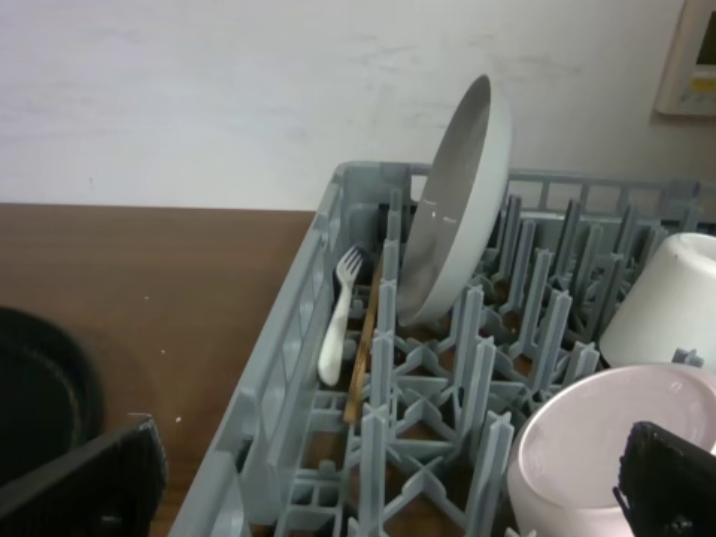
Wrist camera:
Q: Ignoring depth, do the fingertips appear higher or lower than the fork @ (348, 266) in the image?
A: Lower.
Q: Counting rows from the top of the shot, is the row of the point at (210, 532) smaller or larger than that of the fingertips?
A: Larger.
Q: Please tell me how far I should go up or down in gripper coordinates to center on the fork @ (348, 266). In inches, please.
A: Down: 4.4 in.
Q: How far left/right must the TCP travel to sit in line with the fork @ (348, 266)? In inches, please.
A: Left: 1.7 in.
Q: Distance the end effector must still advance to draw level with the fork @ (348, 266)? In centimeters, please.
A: 32.8 cm.
